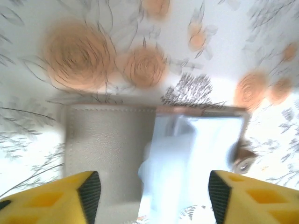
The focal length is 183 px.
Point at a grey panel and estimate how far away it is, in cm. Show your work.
Position in the image: (108, 145)
Edges: (65, 162), (139, 166)
Apparent size = √((139 − 65)² + (166 − 162)²) = 74 px
Real size ≈ 5.4 cm
Distance = focal length × real size / apparent size = 183 × 5.4 / 74 = 13.4 cm
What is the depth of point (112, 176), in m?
0.141
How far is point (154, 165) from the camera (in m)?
0.145
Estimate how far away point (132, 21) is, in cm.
10.9
